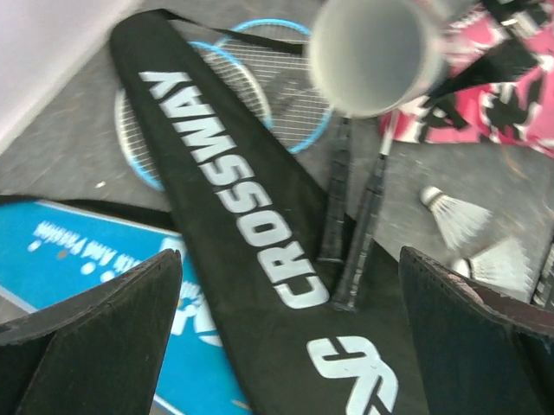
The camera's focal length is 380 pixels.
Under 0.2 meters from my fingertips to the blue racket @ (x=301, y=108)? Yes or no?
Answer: no
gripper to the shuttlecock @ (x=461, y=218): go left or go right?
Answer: right
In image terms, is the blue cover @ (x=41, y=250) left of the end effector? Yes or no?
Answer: yes
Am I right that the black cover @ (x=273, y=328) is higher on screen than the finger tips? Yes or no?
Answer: no
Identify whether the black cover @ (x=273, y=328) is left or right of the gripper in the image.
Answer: left
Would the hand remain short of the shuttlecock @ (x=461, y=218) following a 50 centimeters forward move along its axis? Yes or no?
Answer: no
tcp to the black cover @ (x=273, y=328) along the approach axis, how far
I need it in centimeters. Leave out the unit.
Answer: 8
